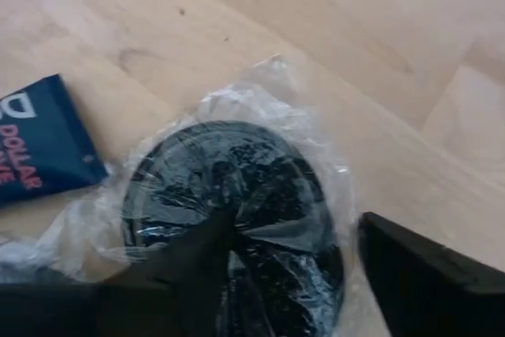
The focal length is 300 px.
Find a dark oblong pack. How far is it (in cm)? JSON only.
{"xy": [31, 159], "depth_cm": 9.6}
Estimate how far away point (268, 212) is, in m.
0.10
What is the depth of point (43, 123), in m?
0.10
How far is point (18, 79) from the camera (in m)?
0.11
